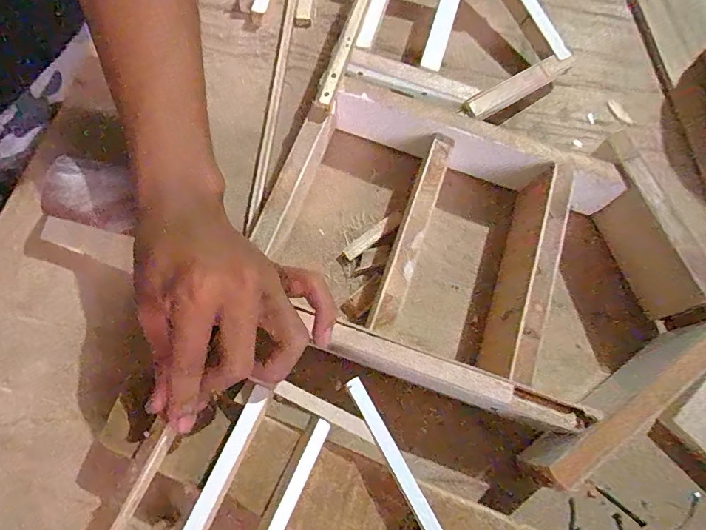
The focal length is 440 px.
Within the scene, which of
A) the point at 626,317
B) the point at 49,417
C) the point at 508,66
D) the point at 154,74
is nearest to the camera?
the point at 154,74

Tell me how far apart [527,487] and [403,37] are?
417 millimetres

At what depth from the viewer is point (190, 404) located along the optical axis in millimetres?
257

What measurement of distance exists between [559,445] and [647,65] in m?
0.383

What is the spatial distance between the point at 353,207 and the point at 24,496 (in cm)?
33.4

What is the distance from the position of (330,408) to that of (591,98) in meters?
0.390

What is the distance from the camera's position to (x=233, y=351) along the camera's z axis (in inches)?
9.70

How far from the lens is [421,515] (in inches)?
9.94

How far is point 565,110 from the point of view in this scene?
43.7 cm

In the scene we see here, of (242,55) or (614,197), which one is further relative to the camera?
(242,55)

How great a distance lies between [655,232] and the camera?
35.8 cm

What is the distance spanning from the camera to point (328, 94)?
0.358 meters

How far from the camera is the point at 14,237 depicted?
36.5 centimetres

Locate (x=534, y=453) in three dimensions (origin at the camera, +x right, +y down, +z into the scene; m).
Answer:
(0.121, 0.127, 0.308)

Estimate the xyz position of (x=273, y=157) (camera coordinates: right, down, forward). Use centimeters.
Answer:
(-7.4, -9.9, 40.3)

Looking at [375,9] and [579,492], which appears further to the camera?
[375,9]

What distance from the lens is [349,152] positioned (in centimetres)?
40.8

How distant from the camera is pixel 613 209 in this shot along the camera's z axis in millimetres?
379

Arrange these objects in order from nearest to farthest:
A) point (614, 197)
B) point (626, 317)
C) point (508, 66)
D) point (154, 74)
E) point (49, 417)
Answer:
1. point (154, 74)
2. point (49, 417)
3. point (614, 197)
4. point (626, 317)
5. point (508, 66)

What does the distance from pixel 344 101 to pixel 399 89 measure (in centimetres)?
5.1

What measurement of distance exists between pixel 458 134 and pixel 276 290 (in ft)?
0.683

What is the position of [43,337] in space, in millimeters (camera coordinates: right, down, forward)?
(-249, 58, 340)

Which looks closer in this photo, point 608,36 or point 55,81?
point 55,81
